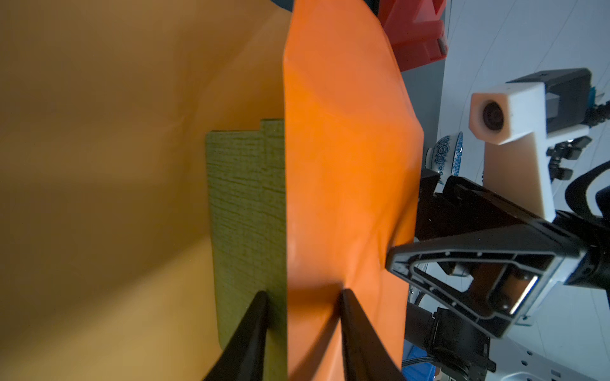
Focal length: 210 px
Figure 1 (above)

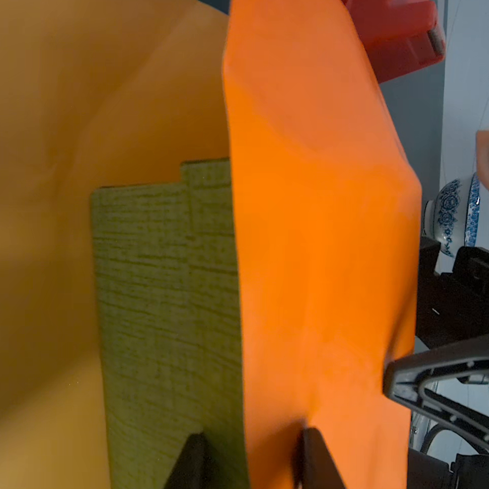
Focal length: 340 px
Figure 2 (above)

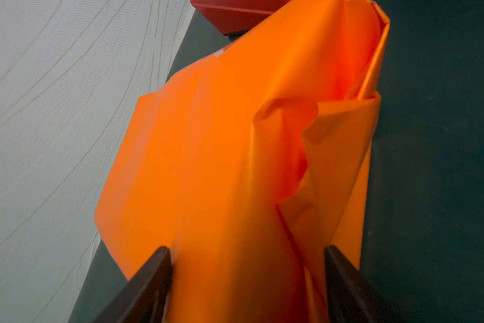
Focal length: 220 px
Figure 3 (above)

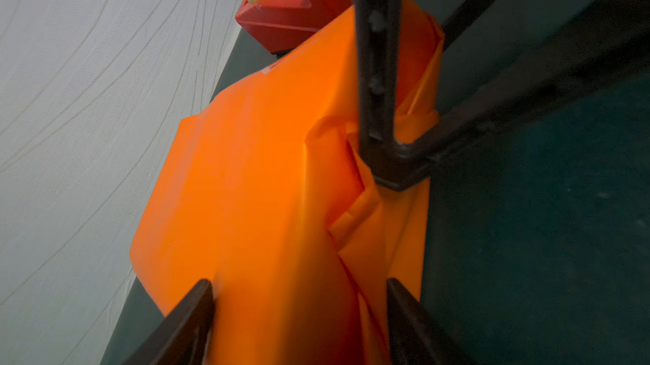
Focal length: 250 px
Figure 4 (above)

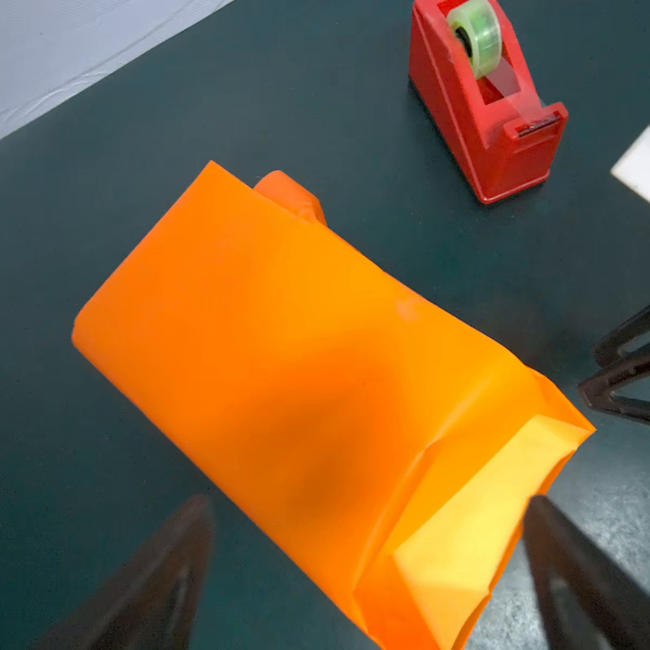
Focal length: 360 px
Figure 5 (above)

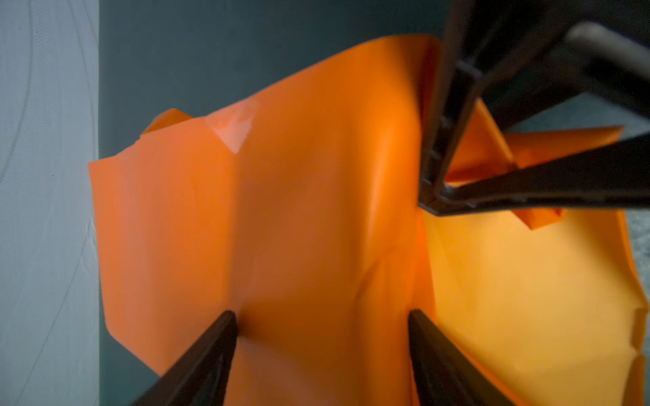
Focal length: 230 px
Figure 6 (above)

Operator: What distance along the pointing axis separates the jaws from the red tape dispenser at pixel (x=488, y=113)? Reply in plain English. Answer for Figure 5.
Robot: Along the tool axis, the red tape dispenser at pixel (x=488, y=113) sits beyond the tool tip by 235 millimetres.
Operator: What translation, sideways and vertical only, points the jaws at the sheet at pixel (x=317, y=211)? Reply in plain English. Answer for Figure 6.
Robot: The in-plane displacement between the gripper axis and the sheet at pixel (x=317, y=211) amounts to 1 millimetre to the left and 50 millimetres up.
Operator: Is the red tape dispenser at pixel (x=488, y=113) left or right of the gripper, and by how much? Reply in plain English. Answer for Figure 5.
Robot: Measured sideways from the fingers, the position of the red tape dispenser at pixel (x=488, y=113) is 92 millimetres to the right.
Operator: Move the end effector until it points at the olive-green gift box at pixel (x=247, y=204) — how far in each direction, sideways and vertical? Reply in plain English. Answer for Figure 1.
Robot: You point straight at the olive-green gift box at pixel (x=247, y=204) after moving 22 millimetres to the left and 39 millimetres up.
